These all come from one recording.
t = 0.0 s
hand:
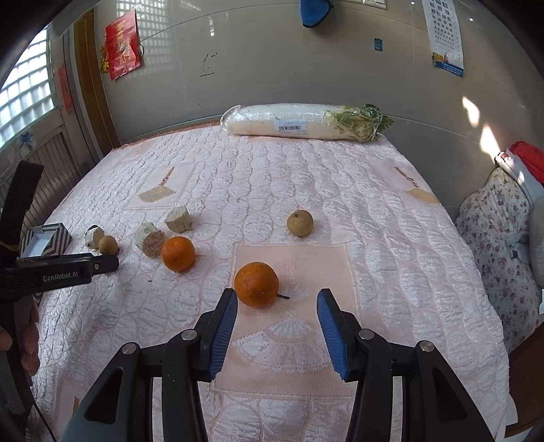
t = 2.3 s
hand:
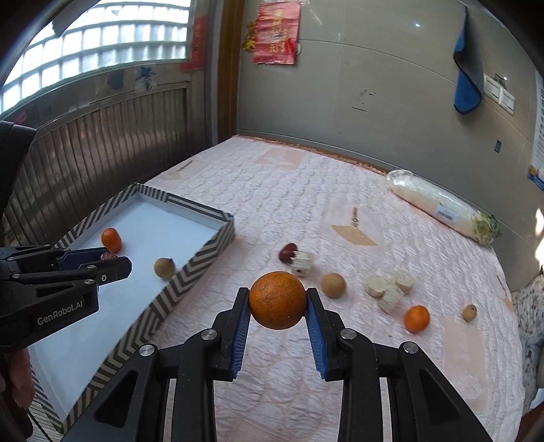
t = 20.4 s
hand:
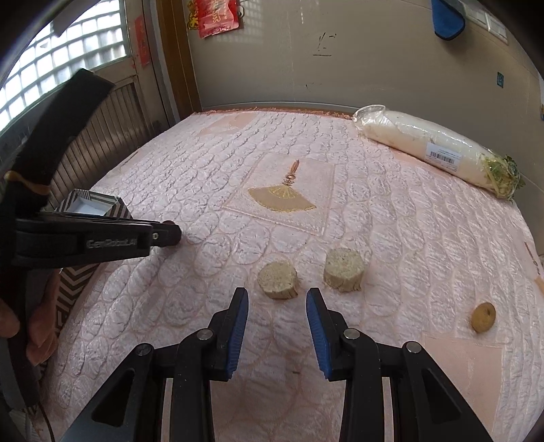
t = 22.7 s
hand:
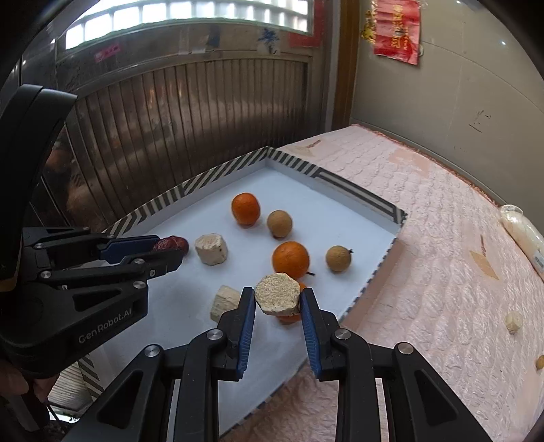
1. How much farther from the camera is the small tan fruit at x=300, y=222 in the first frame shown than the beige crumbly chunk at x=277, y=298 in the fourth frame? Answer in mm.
74
